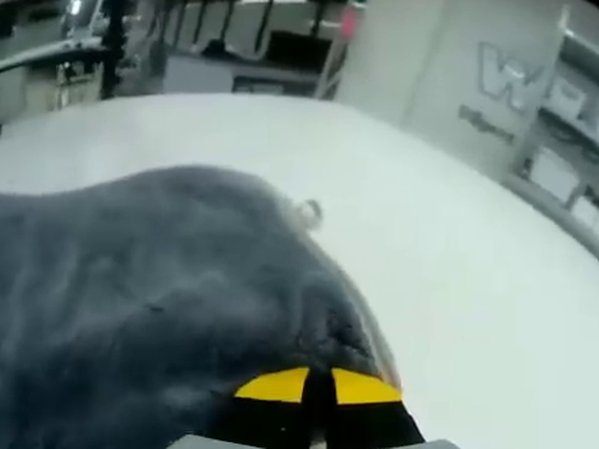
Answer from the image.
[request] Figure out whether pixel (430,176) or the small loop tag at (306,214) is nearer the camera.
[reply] small loop tag at (306,214)
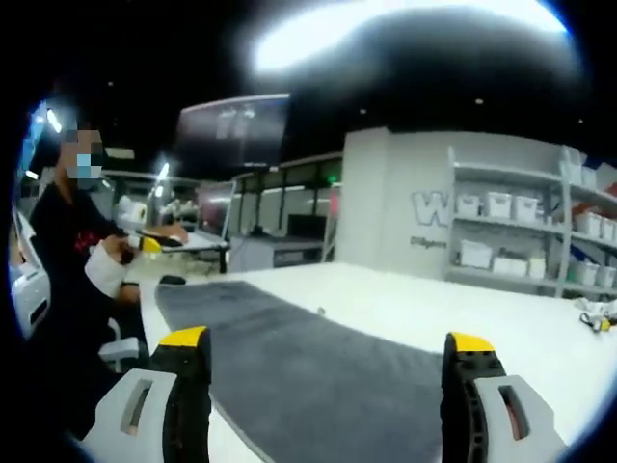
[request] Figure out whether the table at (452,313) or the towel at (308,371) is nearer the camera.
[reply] towel
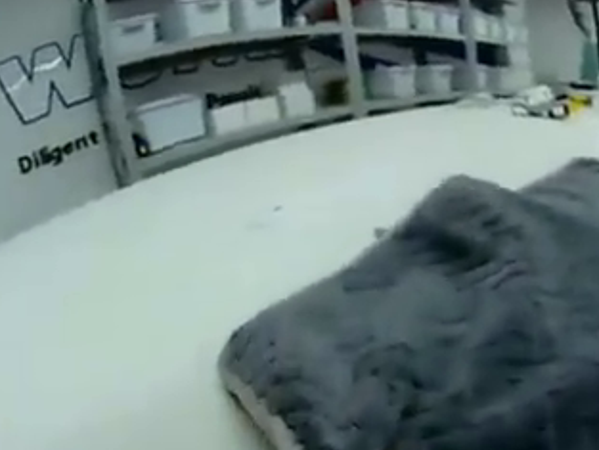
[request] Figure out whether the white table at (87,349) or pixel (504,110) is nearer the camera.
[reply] white table at (87,349)
